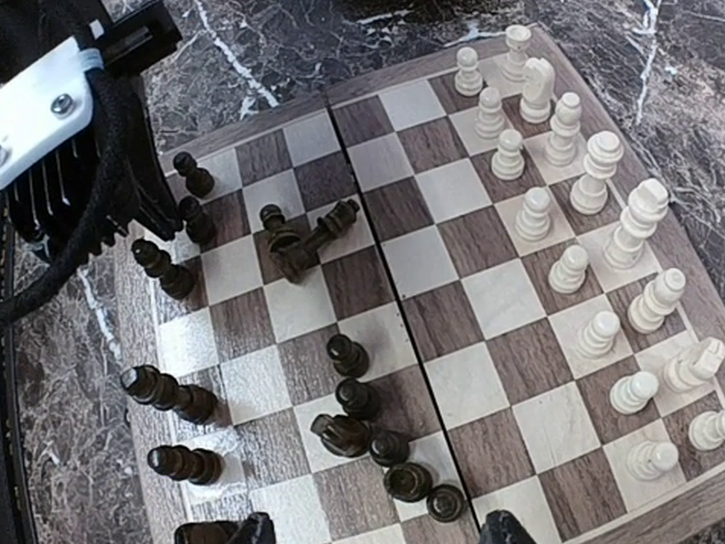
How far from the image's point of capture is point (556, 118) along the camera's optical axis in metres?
0.226

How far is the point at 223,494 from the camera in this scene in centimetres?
21.1

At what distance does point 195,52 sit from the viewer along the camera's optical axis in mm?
376

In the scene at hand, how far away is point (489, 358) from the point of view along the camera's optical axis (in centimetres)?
21.5

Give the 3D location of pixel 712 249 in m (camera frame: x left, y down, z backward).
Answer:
(-0.189, -0.012, -0.239)

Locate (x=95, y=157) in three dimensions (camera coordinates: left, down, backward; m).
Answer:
(0.071, -0.030, -0.124)

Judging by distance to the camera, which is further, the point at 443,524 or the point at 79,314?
the point at 79,314

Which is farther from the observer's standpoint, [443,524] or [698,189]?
[698,189]

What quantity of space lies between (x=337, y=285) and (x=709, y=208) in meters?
0.211

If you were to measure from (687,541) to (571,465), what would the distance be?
78 millimetres

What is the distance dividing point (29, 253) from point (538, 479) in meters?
0.351

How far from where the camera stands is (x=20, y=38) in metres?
0.149

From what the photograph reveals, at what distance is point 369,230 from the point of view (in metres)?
0.250

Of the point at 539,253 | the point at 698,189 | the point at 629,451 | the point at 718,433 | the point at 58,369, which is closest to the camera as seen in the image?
the point at 718,433

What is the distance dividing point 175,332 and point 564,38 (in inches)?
12.08

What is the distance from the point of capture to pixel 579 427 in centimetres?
19.6

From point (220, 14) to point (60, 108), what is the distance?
32.5 cm

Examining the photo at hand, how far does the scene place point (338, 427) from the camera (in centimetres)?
18.1

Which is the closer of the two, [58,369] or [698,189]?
[698,189]

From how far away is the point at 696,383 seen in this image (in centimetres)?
17.4

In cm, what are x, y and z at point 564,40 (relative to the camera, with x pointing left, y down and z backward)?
(-13.7, -15.9, -31.6)

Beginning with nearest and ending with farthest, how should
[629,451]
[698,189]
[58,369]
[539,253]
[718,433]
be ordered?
1. [718,433]
2. [629,451]
3. [539,253]
4. [698,189]
5. [58,369]

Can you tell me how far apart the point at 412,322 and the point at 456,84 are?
139 millimetres
